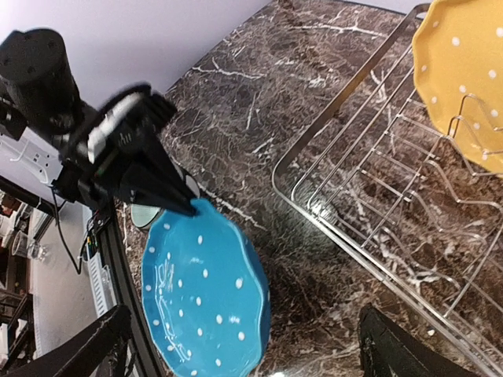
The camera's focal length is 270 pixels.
**Question:** Is the blue dotted plate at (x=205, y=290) still farther away than 7 cm along the line the tool tip is pointing? Answer yes or no.
**Answer:** yes

**Question:** Identify whether the dish rack at (x=387, y=184) is left or right of the gripper in the image.
**Answer:** right

**Question:** gripper axis vs the blue dotted plate: inside 5 cm? Answer yes or no.
**Answer:** no

**Question:** Along the gripper's axis, how far is the dish rack at (x=387, y=184) ahead of the jaws?
**Answer:** approx. 19.5 cm

